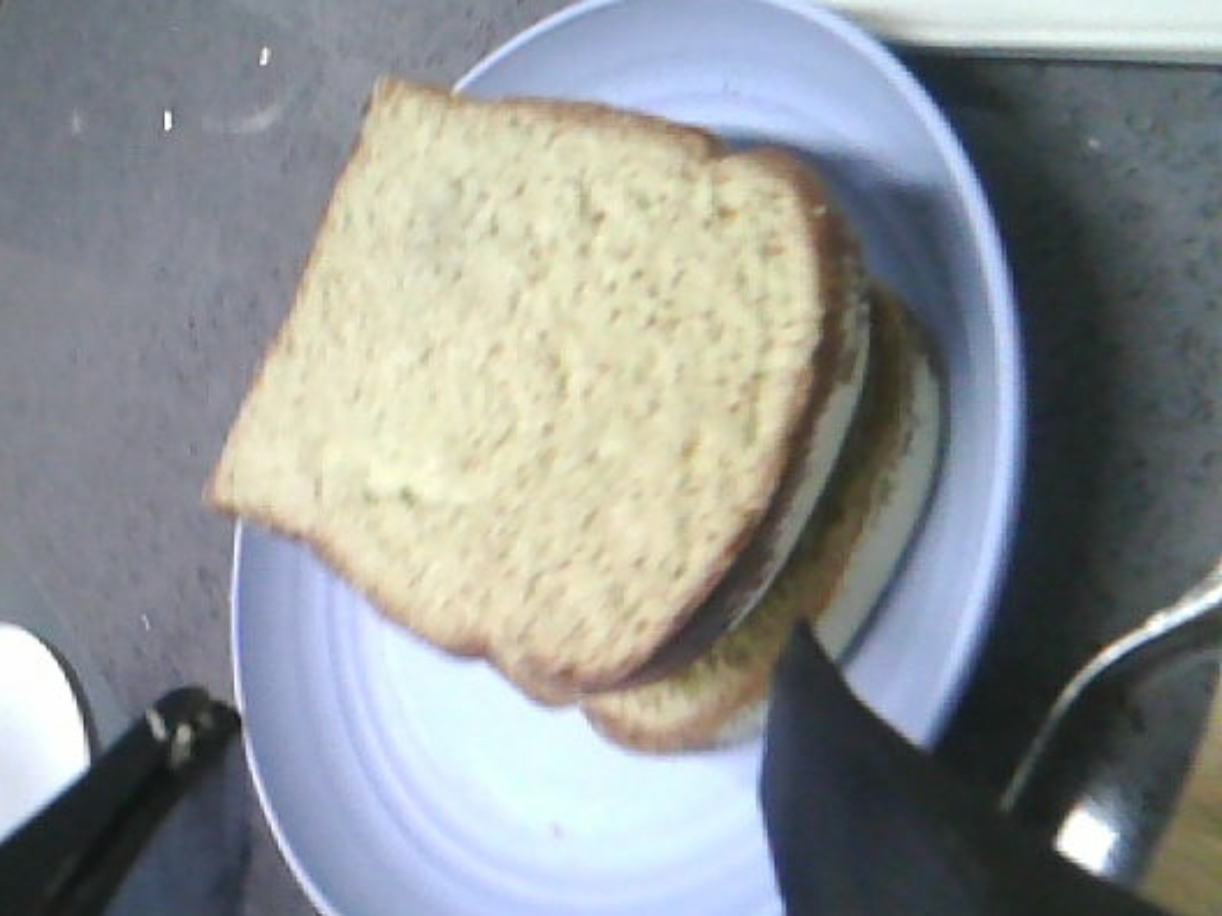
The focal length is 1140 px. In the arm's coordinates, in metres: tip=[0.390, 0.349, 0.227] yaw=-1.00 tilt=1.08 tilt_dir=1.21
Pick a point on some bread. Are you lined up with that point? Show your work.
Bread: at (569, 349)
Spot straight below the gripper: (1015, 832)
Error right in the image ≈ -0.034 m
Error up in the image ≈ 0.082 m
Image right, in the arm's axes = (cos(yaw), sin(yaw)) = (cos(-1.00), sin(-1.00)) = (0.540, -0.841)
Image up, in the arm's axes = (-sin(yaw), cos(yaw)) = (0.841, 0.540)
Move = error right * image right + error up * image up = -0.034 * (0.540, -0.841) + 0.082 * (0.841, 0.540) = (0.051, 0.073) m
Target = tip + move = (0.390, 0.349) + (0.051, 0.073) = (0.441, 0.422) m
Length of the move = sqrt(0.051^2 + 0.073^2) = 0.089 m
Lined up (within 0.02 m)? 0.089 >= 0.02, so no
